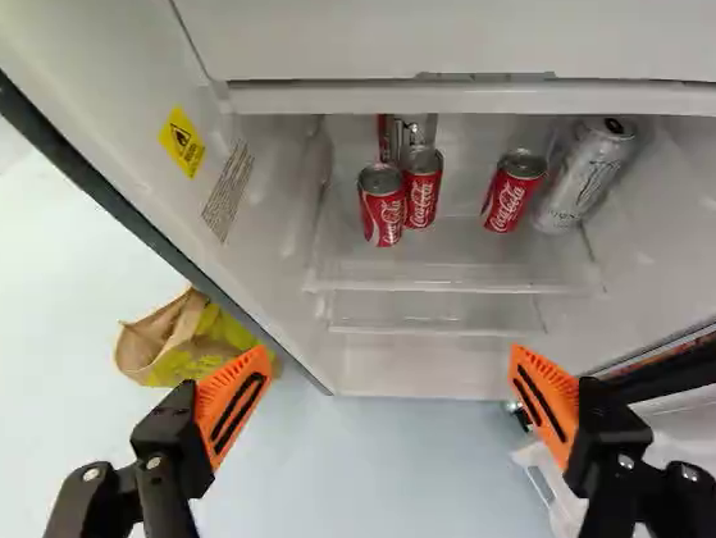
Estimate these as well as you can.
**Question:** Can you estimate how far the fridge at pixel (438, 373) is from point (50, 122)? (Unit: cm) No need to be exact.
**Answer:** roughly 72 cm

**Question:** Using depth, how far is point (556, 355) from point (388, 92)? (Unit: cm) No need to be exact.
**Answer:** roughly 48 cm

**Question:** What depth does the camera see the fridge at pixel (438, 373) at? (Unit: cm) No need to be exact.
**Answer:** roughly 70 cm

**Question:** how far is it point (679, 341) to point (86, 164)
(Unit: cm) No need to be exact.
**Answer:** roughly 47 cm

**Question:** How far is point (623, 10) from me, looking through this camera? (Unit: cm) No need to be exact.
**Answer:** roughly 14 cm

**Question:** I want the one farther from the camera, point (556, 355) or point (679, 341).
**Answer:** point (556, 355)

